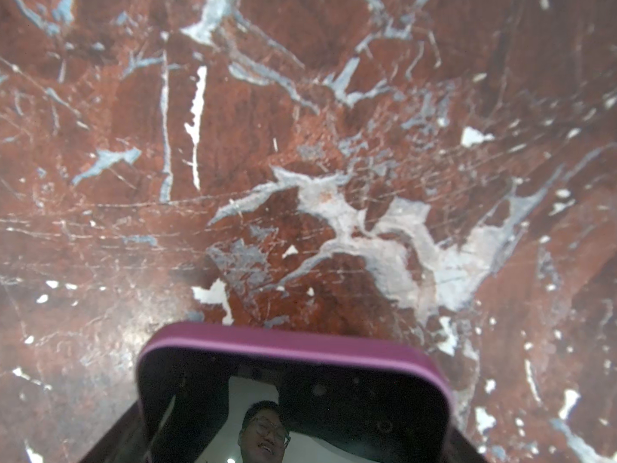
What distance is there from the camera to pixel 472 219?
9.3 cm

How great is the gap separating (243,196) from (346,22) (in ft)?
0.17

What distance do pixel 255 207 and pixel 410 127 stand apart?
0.05m

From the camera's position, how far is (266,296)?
91 mm

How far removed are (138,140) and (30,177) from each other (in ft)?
0.11

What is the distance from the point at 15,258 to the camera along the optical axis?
0.08 meters

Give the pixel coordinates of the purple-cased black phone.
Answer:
(292, 412)

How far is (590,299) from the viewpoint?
3.98 inches

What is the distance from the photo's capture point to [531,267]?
9.8cm

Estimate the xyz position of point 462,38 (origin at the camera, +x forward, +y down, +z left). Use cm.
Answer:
(8.4, -5.0, -4.2)

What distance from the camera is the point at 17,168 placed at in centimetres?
7.7

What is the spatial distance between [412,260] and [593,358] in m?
0.07

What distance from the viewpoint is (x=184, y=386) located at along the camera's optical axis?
0.07 metres

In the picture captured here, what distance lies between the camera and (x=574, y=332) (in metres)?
0.10

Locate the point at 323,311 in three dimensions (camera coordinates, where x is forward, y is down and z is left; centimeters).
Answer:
(9.4, 2.4, -0.4)
